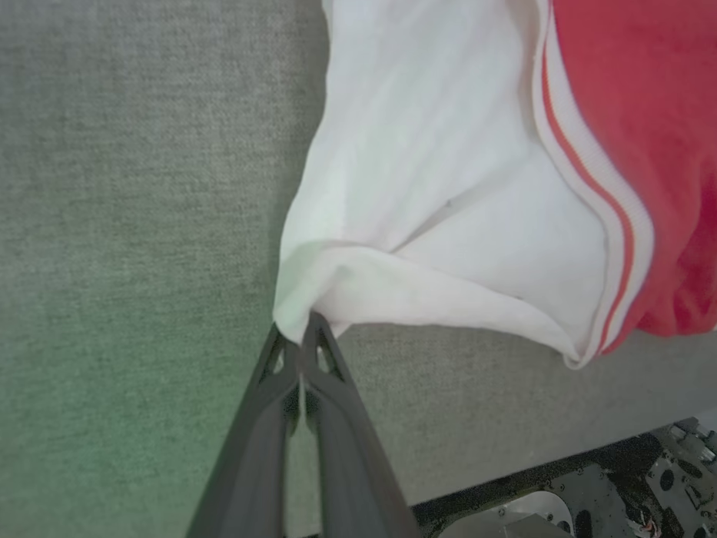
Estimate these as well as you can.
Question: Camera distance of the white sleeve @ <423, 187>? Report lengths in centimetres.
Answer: About 10.6cm

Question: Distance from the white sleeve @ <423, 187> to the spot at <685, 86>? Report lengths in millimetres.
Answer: About 114mm

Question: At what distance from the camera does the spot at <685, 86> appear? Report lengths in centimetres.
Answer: About 14.2cm

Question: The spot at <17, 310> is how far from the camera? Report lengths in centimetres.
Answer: About 8.2cm

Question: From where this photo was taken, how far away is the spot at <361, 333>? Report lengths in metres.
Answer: About 0.117m

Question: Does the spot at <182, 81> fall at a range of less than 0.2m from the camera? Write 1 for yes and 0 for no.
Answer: 1

